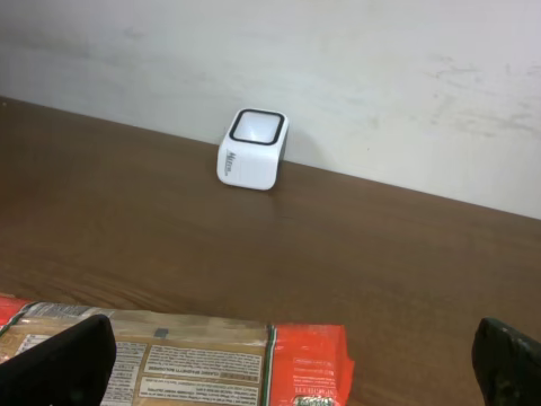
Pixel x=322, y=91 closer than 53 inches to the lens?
Yes

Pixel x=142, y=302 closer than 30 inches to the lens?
Yes

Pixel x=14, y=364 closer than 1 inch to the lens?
No

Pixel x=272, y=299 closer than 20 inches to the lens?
Yes

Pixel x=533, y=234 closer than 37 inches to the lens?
Yes

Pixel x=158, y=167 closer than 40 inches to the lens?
Yes

